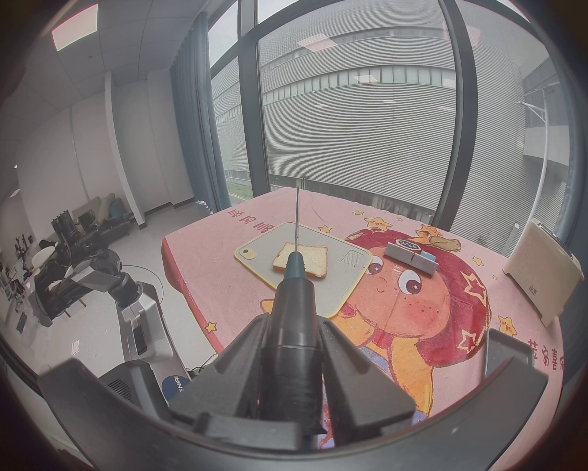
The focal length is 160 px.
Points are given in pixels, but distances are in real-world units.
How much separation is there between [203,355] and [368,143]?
1.53m

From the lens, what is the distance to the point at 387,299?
0.738 ft

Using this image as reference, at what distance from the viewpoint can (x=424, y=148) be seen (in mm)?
584

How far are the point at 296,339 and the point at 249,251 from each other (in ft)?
0.99

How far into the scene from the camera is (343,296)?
9.30 inches

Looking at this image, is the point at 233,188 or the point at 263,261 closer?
the point at 263,261

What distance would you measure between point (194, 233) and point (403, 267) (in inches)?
21.73

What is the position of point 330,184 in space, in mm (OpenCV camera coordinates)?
(259, -357, 1078)

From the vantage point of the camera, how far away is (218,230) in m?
0.44

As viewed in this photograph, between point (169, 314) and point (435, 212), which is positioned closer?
point (435, 212)

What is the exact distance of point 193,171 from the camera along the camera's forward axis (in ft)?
7.03

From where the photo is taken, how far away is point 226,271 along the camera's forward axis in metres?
0.30

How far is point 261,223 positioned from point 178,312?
43.64 inches

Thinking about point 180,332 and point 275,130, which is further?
point 275,130

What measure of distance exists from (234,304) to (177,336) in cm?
103.8

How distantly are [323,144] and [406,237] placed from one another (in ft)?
2.85

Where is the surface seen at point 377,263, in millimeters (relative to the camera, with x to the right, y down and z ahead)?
(168, 56, 296)

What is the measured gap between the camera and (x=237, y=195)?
2067 mm

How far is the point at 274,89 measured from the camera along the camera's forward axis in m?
0.98

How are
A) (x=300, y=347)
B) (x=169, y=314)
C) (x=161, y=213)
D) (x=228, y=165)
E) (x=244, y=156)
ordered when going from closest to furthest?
(x=300, y=347)
(x=169, y=314)
(x=244, y=156)
(x=228, y=165)
(x=161, y=213)

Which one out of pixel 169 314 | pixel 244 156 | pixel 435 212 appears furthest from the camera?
pixel 244 156

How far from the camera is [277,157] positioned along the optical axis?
1.31 m

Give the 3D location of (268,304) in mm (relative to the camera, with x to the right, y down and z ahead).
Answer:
(-40, 110, 237)
